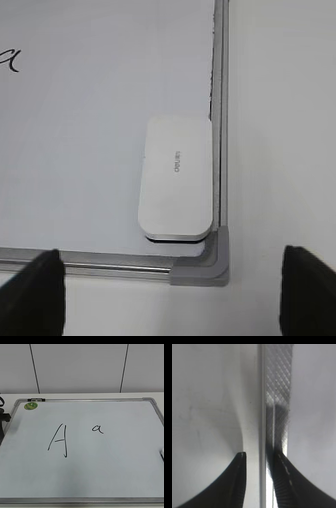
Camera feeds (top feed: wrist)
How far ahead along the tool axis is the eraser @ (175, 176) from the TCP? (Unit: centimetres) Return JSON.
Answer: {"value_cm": 23.4}
